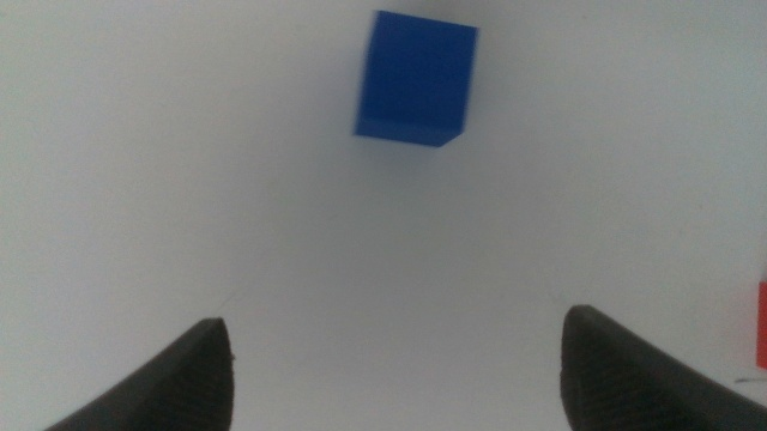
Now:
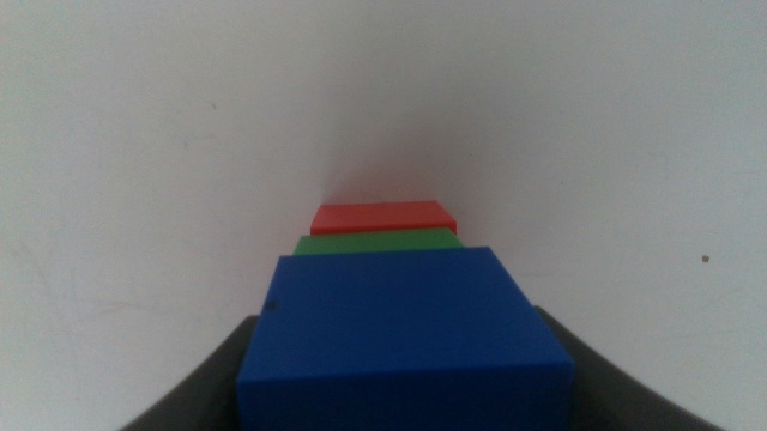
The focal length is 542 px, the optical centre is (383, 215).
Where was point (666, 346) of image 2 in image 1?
out of view
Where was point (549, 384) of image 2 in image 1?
on the gripper
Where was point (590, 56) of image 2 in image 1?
out of view
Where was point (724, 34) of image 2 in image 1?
out of view
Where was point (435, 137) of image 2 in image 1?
out of view
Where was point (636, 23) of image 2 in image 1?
out of view
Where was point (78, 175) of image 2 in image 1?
[633, 243]
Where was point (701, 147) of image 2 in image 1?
out of view
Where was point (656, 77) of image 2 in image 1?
out of view
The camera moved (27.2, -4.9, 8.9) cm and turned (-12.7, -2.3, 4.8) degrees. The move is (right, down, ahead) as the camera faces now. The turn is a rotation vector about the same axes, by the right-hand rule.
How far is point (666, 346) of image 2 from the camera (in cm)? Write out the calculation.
In image 1: out of view, so can't triangulate
Estimated depth ≈ 25.4 cm
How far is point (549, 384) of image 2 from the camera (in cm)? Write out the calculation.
In image 1: it moves with the camera, so can't triangulate
Estimated depth ≈ 9.6 cm
